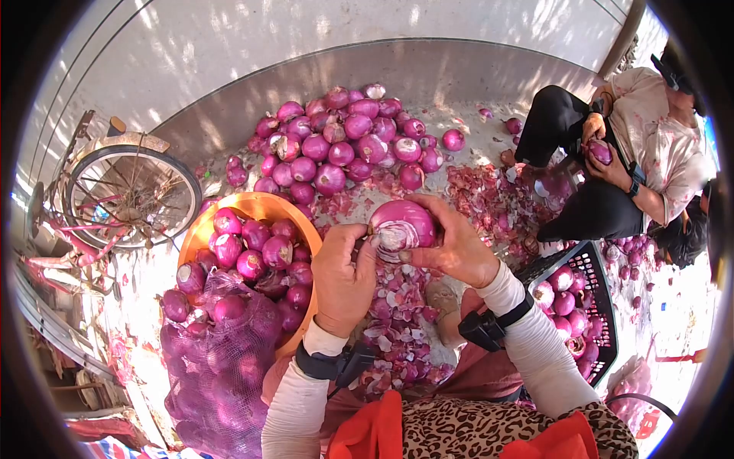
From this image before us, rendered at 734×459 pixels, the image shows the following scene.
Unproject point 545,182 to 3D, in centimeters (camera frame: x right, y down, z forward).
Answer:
(80.7, -22.2, 81.7)

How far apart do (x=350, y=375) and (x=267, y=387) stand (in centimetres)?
14.5

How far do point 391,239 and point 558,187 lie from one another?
1.01m

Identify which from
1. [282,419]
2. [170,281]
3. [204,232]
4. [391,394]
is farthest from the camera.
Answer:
[170,281]

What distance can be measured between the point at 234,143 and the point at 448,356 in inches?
46.64

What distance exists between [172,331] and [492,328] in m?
0.68

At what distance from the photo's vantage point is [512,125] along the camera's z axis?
86.9 cm

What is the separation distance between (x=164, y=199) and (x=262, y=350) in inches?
38.98

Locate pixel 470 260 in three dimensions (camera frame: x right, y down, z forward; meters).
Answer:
(0.110, 0.031, 0.231)

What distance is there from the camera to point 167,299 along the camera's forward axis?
1.473ft

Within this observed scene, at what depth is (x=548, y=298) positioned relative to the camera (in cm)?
49.1

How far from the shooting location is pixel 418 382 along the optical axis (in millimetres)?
614

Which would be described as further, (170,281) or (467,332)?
(170,281)

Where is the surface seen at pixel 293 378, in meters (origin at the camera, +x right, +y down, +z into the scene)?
(-0.088, 0.177, 0.231)

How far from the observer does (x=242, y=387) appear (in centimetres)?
35.1

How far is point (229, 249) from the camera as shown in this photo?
1.767ft

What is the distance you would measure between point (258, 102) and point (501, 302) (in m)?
0.96

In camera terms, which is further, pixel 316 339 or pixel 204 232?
pixel 204 232

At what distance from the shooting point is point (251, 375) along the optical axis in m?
0.39

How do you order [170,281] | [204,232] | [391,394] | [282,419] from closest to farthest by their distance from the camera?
[282,419], [391,394], [204,232], [170,281]

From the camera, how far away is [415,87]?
84.3 centimetres

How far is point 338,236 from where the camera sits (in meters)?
0.24

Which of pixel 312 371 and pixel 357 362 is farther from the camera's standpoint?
pixel 357 362
